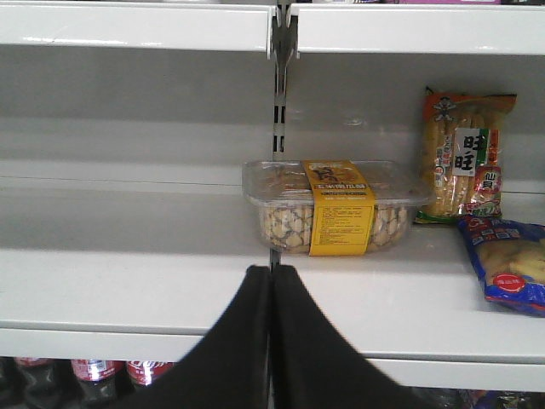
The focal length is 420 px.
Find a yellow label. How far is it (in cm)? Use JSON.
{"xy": [341, 191], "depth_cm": 52.0}
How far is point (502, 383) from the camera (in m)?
0.39
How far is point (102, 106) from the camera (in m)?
0.69
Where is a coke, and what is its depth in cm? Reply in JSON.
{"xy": [103, 379], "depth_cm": 60.4}
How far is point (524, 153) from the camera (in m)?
0.69
